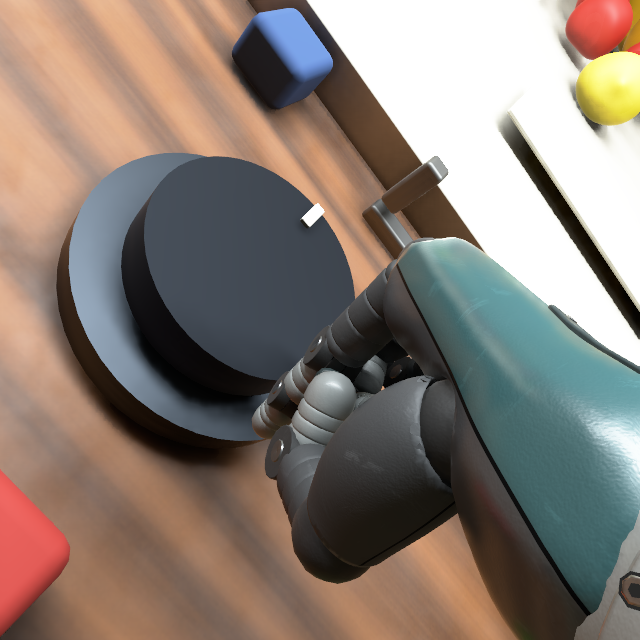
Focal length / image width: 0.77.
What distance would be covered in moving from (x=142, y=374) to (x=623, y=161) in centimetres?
87.4

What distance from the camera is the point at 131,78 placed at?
0.907 feet

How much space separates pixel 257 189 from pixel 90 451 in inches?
5.38

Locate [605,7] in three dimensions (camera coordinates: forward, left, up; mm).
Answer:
(755, -433, 474)

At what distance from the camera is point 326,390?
5.89 inches

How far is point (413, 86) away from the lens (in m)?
0.408

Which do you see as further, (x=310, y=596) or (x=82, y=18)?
(x=82, y=18)

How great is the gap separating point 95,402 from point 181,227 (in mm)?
80

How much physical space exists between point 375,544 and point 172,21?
0.331 m

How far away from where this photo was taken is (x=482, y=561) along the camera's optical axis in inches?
3.24

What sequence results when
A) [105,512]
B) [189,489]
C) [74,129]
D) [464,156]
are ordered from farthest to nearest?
[464,156] > [74,129] > [189,489] > [105,512]

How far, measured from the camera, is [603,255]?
0.507 meters

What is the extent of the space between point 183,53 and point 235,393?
223 millimetres

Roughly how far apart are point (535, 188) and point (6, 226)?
0.467m

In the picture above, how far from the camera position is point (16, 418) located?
0.184m

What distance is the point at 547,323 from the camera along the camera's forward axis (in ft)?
0.323

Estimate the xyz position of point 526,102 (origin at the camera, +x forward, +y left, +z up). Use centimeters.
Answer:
(51.3, -21.3, 22.4)

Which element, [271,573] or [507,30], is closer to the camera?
[271,573]

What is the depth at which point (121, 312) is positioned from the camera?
0.203 m

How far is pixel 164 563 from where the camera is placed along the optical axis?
19.9 centimetres

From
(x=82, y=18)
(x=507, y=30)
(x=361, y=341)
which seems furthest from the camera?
(x=507, y=30)

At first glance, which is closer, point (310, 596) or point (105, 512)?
point (105, 512)

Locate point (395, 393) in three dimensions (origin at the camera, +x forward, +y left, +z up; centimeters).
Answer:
(10.3, -1.6, -1.5)
